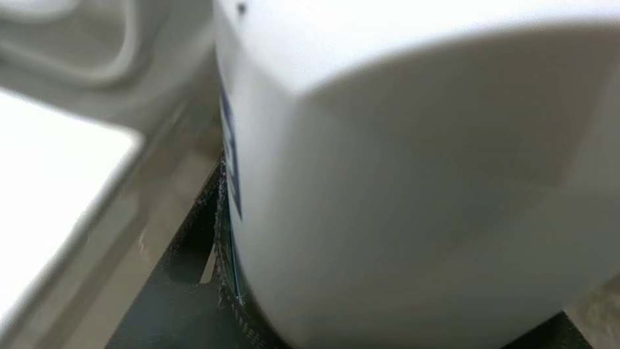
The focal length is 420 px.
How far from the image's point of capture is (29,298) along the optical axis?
106 mm

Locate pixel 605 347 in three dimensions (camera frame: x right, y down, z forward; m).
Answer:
(0.434, 0.254, 0.616)

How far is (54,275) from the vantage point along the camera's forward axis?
0.111m

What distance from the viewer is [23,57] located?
0.340ft

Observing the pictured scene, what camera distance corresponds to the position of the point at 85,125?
13.0 centimetres

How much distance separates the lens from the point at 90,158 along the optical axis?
12.6 cm

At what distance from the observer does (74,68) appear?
10.5 cm

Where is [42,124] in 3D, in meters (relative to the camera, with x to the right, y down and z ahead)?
(-0.083, -0.016, 0.126)

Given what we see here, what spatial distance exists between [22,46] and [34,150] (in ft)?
0.113

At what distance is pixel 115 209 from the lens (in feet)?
0.421

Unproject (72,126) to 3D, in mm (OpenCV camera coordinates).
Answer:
(-74, -15, 128)

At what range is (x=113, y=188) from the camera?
0.126 m

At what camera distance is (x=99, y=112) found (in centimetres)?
12.4
